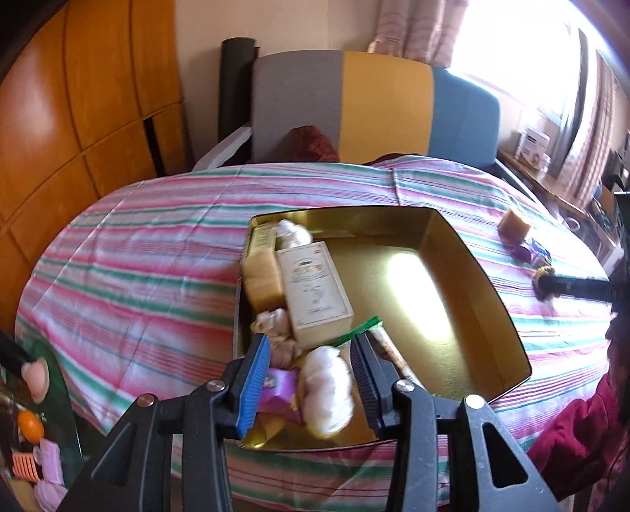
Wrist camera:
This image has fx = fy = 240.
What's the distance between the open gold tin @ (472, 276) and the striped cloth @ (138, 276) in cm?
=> Just about 47.7 cm.
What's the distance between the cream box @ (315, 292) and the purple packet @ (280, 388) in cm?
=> Just about 9.1 cm.
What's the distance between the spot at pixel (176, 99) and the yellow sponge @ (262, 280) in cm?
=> Just about 136.8 cm.
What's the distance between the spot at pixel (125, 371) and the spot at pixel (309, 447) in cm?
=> Just about 22.2 cm.
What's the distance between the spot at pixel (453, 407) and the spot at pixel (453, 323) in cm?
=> Just about 22.9 cm.
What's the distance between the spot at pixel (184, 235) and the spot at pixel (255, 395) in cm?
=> Just about 35.8 cm.
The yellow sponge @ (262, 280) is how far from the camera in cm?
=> 22.9 cm, roughly.
